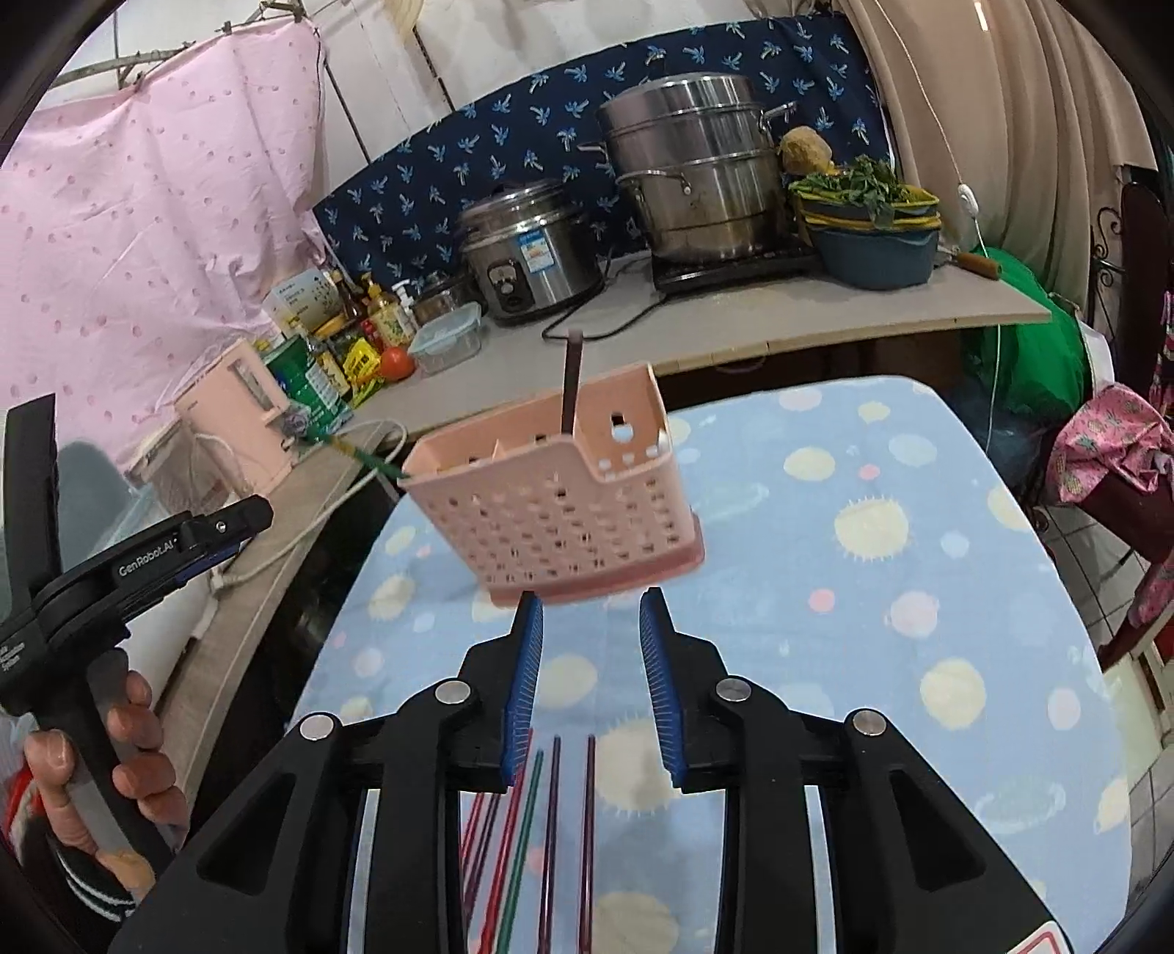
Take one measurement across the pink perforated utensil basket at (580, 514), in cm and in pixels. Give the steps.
Actual size ≈ 15.8 cm
Opposite edges: (520, 402), (582, 598)
Size in the image = √((582 − 520)² + (598 − 402)²) = 206 px
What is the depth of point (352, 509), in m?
0.68
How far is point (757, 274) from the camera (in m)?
0.63
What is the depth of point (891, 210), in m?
0.41
